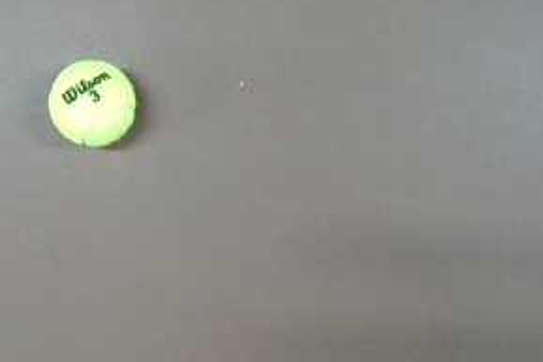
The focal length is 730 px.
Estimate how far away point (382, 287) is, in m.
0.633
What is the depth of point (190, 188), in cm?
62.6
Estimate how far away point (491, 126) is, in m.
0.613
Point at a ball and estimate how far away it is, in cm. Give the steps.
Location: (91, 102)
Edge pixels: (49, 104), (136, 104)
Apparent span = 136 - 49 = 87 px
Physical span: about 6.7 cm
Depth = focal length * physical span / apparent span = 730 * 6.7 / 87 = 56.2 cm
